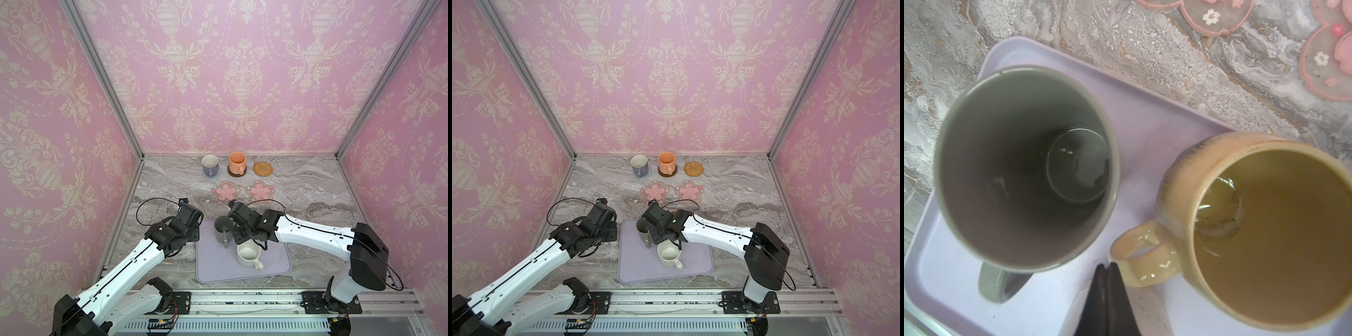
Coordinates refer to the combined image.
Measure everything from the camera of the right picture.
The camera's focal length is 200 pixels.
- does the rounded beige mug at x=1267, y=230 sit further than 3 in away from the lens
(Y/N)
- Y.
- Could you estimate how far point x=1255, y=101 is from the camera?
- Its depth is about 0.197 m.
